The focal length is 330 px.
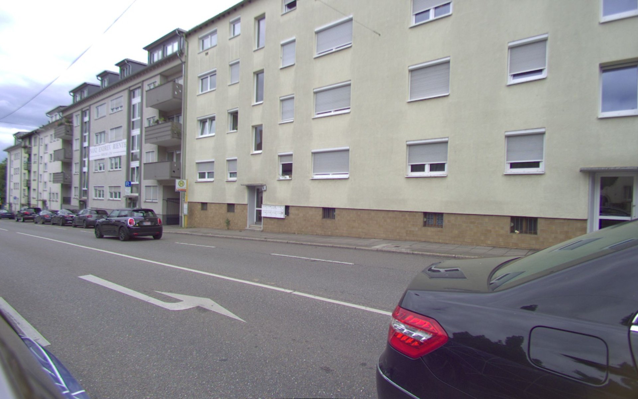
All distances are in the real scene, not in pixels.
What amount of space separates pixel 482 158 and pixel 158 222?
13.0 metres

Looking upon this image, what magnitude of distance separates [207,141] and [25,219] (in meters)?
30.0

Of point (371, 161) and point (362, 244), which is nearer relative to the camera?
point (362, 244)

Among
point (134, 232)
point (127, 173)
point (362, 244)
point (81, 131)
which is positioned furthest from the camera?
point (81, 131)

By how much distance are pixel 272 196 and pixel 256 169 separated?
196cm

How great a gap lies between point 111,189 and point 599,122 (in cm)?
3634

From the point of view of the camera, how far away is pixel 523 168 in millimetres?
10788

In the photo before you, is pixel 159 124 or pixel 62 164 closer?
pixel 159 124

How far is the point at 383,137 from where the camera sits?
45.2ft

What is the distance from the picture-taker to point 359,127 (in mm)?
14524

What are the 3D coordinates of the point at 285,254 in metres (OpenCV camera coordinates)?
(-0.88, 1.70, 10.37)

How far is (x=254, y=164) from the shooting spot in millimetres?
18861

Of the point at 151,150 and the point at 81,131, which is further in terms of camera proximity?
the point at 81,131

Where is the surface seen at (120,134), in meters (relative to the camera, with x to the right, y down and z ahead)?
(-18.30, -5.90, 31.33)

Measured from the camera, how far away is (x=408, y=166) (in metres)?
13.2

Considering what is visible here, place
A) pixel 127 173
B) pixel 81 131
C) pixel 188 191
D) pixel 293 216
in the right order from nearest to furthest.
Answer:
pixel 293 216
pixel 188 191
pixel 127 173
pixel 81 131

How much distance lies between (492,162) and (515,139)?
957 millimetres

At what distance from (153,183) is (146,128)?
4.84 m

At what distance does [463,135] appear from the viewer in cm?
1182

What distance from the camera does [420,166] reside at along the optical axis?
13269mm

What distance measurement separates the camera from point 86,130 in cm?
3736

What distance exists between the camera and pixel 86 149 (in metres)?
37.1

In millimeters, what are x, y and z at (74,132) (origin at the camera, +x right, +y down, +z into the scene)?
(-28778, -7650, 39761)
